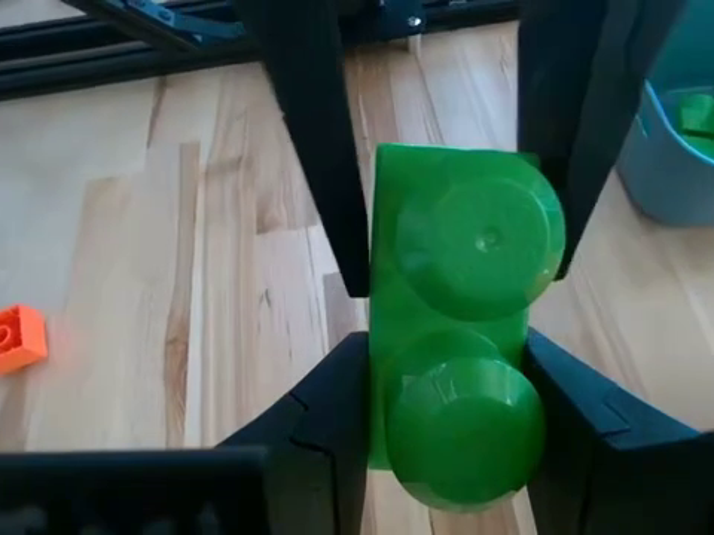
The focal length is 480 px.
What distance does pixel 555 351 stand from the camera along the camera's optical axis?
0.088 m

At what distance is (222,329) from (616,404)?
276 mm

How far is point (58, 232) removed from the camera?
36.8cm

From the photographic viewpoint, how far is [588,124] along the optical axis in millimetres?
87

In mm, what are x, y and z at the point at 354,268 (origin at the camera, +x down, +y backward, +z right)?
(0, -101, 0)

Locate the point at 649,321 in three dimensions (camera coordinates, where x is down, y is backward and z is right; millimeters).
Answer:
(33, -281, 178)

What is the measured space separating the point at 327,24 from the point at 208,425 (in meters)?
0.259

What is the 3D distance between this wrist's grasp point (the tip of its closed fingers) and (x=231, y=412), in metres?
0.212

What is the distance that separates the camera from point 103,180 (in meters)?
0.388

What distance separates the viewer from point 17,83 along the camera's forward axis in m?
0.436

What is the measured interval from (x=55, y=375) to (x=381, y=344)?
298 mm

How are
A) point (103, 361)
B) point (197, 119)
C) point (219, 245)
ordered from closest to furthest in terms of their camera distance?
1. point (103, 361)
2. point (219, 245)
3. point (197, 119)

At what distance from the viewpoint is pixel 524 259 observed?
0.079m

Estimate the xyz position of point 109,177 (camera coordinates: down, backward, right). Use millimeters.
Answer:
(-70, -388, -193)

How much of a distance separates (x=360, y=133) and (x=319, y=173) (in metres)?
0.304

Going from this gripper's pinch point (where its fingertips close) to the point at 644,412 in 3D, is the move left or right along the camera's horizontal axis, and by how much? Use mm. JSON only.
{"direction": "right", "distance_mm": 23}

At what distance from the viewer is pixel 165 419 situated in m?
0.290

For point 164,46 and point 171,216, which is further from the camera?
point 164,46

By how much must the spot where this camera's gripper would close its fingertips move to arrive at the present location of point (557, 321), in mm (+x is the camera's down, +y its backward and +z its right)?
(15, -181, 105)

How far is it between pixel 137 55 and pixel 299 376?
1.067 feet

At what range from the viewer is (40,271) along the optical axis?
0.353 m

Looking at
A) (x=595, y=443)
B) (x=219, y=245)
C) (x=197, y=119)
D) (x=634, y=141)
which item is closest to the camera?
(x=595, y=443)

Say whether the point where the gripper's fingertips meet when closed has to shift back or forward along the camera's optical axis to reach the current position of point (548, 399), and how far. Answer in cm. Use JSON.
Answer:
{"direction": "back", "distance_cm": 3.2}

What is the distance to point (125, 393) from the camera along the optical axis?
11.87 inches

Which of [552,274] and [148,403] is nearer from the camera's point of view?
[552,274]

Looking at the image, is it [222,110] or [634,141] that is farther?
[222,110]

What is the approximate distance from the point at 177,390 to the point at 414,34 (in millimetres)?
328
